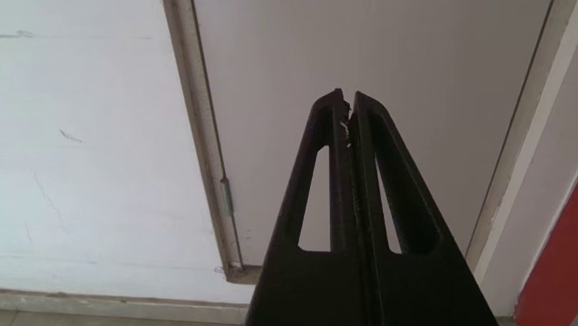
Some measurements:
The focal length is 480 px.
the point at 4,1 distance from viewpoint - 0.66 metres
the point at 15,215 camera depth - 1.01 metres
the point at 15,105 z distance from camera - 0.79 metres
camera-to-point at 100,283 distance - 1.17 metres
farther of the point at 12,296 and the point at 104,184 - The point at 12,296
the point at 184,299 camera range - 1.18 metres
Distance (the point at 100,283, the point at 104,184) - 0.37 metres
